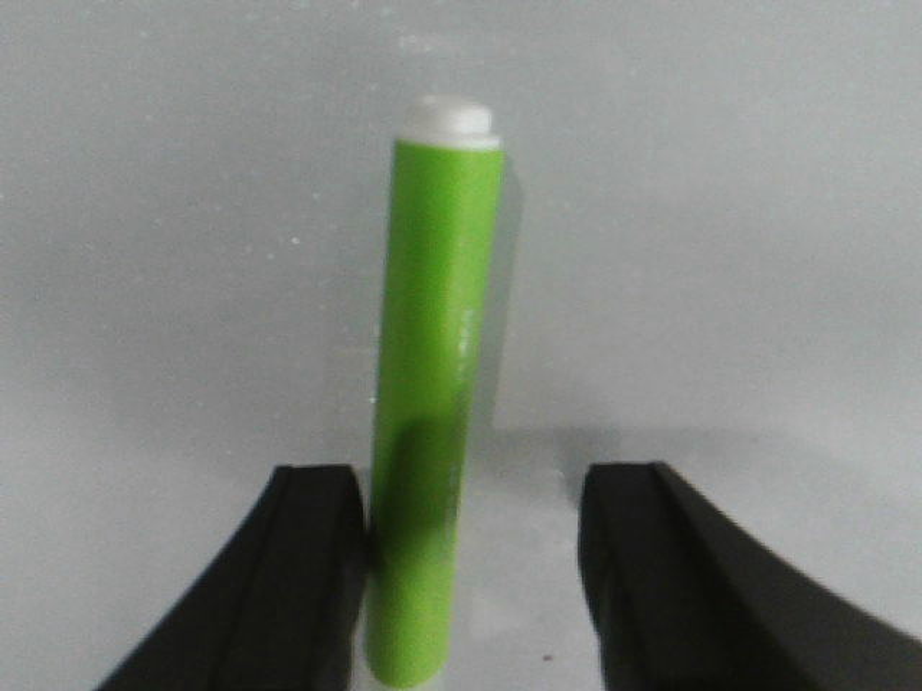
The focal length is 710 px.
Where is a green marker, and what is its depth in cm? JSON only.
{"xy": [447, 180], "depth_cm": 8.8}
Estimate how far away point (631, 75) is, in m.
0.096
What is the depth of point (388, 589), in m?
0.111
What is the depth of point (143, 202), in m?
0.108
